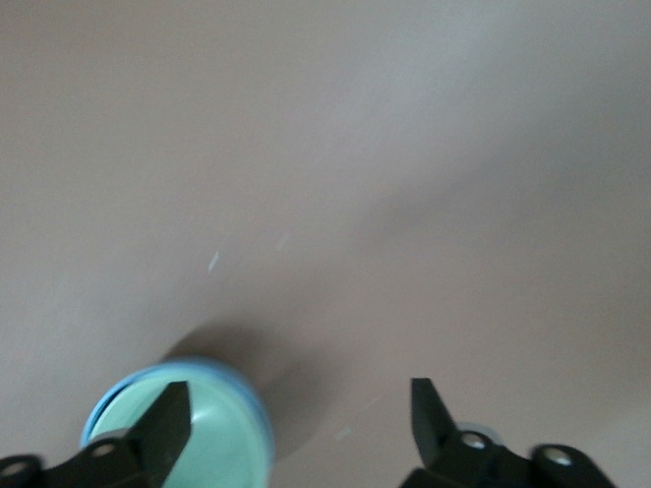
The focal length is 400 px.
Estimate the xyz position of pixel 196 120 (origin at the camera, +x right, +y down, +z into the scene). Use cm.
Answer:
(-10.2, -9.7, 30.5)

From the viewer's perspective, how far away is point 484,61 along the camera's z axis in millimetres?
308

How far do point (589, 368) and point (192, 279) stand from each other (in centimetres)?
34.5

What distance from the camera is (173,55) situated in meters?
0.299

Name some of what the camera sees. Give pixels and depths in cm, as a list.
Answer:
- green bowl (209, 446): 30.4 cm

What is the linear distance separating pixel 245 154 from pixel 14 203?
0.186 meters

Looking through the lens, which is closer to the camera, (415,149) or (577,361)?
(415,149)

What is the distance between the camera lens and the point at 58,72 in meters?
0.297

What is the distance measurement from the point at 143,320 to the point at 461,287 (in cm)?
26.4

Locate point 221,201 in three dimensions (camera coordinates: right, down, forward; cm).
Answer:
(-8.5, -3.5, 31.2)

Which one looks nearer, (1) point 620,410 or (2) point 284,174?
(2) point 284,174

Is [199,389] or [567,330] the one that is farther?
[567,330]

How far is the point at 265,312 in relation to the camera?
0.325 metres

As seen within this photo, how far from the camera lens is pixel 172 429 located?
13.2cm

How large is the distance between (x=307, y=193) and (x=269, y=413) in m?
0.189

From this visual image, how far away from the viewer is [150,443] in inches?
4.56

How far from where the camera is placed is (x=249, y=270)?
31.9cm

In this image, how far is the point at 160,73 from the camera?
300 millimetres
